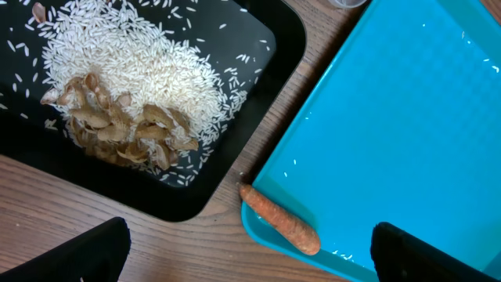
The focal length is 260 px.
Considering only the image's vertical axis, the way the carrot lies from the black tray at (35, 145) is down.
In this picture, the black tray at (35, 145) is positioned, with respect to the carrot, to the left.
